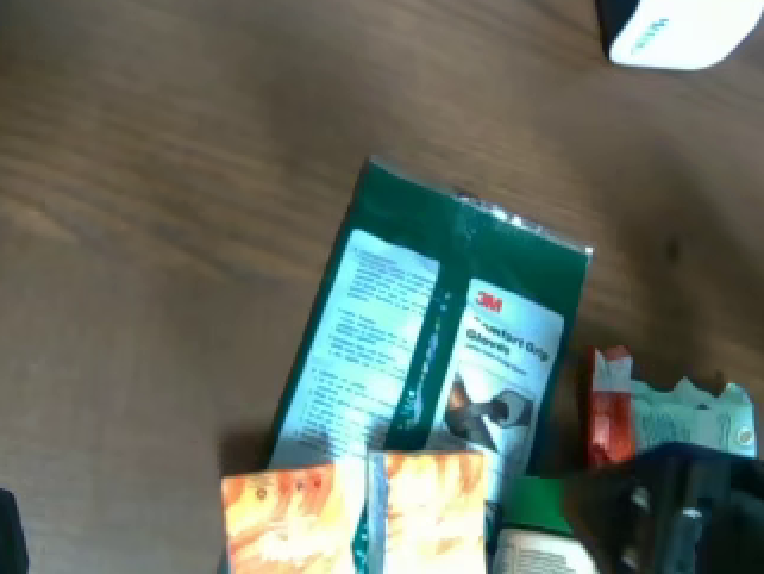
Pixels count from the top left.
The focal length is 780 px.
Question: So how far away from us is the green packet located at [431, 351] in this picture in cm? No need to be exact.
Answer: 40 centimetres

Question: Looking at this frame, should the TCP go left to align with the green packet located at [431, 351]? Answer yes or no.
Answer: no

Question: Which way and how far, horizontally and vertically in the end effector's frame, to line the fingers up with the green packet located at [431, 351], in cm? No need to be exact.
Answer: right by 4 centimetres, down by 15 centimetres

